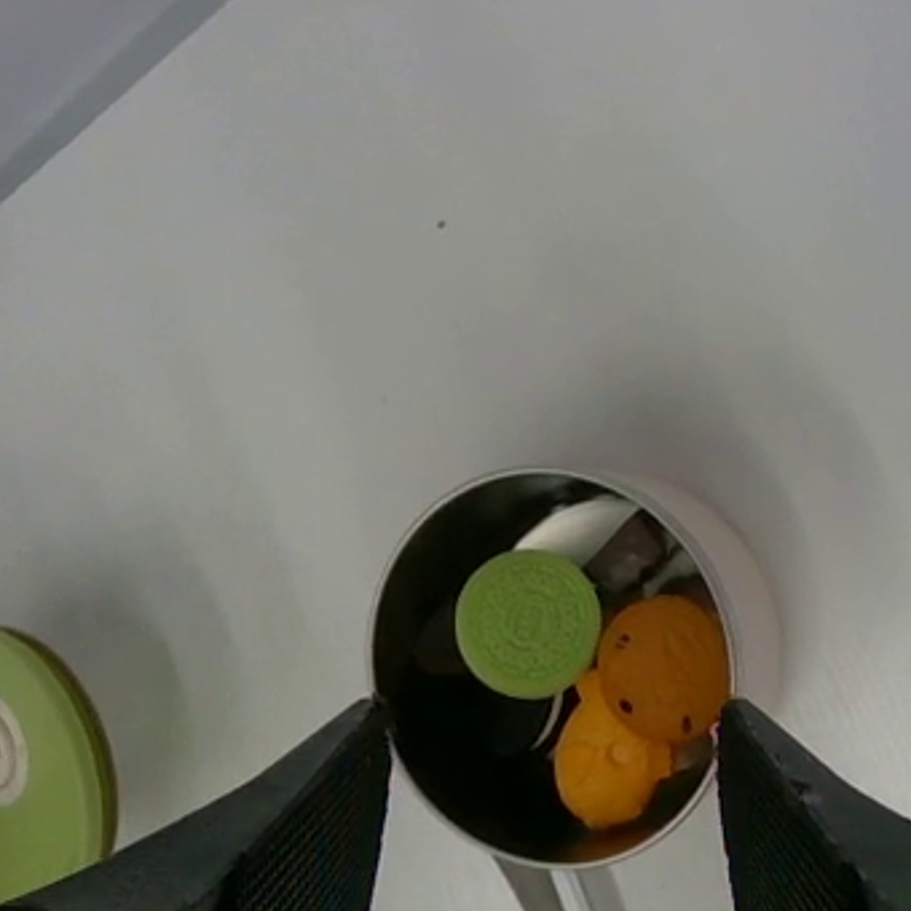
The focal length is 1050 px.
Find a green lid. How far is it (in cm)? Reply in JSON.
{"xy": [529, 617], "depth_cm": 31.6}
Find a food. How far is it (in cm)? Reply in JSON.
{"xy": [665, 649], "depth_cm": 30.8}
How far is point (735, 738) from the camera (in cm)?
13.6
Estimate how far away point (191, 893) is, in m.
0.082
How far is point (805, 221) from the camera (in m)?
0.322
